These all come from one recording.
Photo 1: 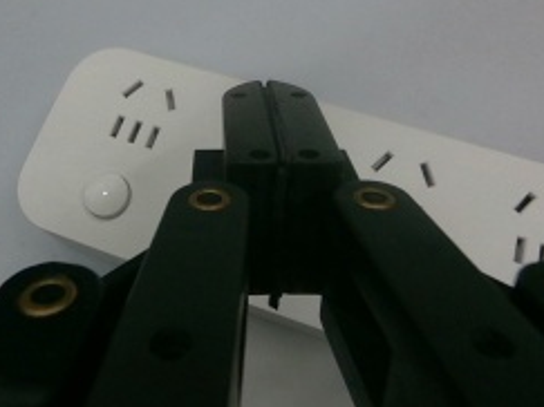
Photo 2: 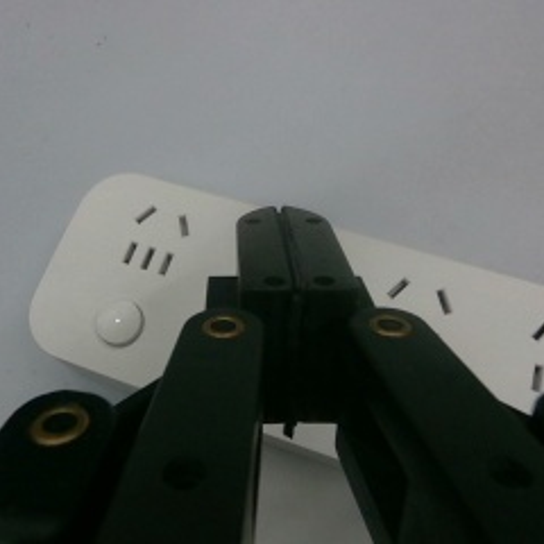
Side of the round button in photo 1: left.
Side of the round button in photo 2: left.
